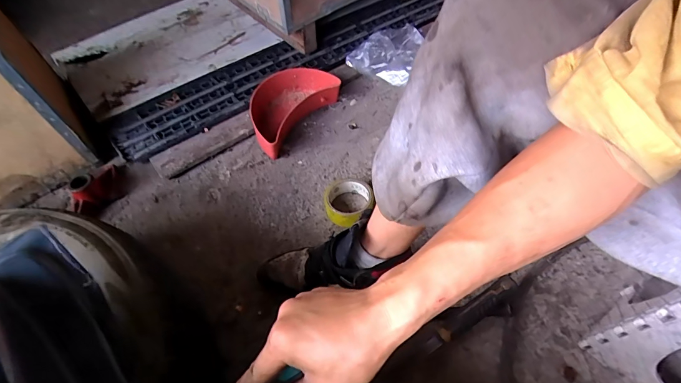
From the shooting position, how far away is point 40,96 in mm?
639

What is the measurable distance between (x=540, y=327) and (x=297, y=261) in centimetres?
41.0

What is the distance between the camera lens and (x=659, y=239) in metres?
0.319

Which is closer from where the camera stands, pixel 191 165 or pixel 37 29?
pixel 191 165

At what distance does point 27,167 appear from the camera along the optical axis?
71.4cm

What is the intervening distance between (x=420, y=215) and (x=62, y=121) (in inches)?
28.93

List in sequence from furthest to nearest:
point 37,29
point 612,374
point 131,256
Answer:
1. point 37,29
2. point 612,374
3. point 131,256

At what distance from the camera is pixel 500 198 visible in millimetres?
260

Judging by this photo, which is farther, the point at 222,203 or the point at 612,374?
the point at 222,203

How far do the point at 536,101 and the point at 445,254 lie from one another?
0.501ft

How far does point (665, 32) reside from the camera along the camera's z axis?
0.657ft

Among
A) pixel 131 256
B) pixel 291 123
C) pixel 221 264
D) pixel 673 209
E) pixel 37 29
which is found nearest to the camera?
pixel 673 209

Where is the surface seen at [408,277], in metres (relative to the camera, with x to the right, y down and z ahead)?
(0.050, 0.064, 0.258)

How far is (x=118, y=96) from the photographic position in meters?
0.877

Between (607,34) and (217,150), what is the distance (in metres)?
0.747

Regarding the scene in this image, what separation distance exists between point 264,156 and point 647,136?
712 mm

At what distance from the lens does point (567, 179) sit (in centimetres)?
24.0

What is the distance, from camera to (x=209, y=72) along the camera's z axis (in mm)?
926

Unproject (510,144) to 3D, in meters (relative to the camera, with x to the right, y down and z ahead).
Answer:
(0.177, -0.049, 0.363)

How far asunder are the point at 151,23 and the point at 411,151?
104.8 centimetres

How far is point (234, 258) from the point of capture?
0.679m

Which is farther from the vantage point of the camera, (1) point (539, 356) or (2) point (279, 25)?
(2) point (279, 25)

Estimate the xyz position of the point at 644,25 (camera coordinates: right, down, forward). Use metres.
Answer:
(0.180, -0.099, 0.207)
